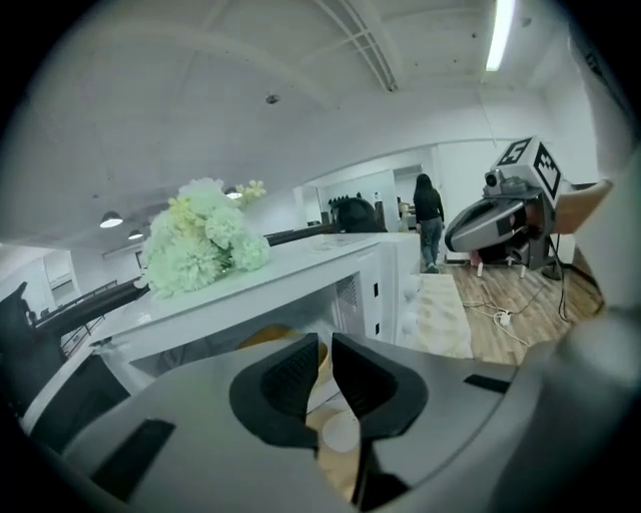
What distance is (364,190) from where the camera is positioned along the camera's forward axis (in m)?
4.764

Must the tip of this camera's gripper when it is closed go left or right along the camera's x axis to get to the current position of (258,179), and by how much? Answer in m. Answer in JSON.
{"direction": "left", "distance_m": 2.036}

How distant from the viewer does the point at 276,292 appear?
0.142 m

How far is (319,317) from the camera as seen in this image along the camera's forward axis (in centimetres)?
36.6

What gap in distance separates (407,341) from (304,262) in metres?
0.274

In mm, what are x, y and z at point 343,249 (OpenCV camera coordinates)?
(25, -10, 193)

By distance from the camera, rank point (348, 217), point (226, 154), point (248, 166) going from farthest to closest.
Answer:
point (248, 166), point (226, 154), point (348, 217)

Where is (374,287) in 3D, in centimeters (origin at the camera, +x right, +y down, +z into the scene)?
(8.0, 4.6, 23.0)

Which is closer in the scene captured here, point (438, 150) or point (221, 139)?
point (438, 150)

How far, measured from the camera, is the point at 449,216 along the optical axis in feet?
7.312

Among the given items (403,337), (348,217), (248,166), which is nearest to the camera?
(403,337)

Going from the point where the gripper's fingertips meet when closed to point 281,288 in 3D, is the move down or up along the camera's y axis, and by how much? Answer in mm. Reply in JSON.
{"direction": "up", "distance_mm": 24}

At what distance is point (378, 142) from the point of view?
242.0 centimetres

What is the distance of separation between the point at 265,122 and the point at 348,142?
1944 mm

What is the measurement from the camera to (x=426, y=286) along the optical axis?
543mm

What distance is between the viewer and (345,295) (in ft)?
0.846

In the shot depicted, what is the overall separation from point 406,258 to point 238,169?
580.6 cm

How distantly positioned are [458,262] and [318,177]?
11.478ft

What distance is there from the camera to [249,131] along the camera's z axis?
278.5 centimetres

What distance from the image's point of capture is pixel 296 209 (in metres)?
4.553

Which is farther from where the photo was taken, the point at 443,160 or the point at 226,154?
the point at 226,154

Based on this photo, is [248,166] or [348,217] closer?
[348,217]

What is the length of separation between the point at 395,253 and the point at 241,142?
4688 mm

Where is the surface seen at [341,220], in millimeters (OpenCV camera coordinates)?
(102, -214, 854)

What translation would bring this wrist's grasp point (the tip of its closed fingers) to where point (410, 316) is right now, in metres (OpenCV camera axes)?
(0.150, 0.053, 0.135)

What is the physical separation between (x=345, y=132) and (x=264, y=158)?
8.479 feet

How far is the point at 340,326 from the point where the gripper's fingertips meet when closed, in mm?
214
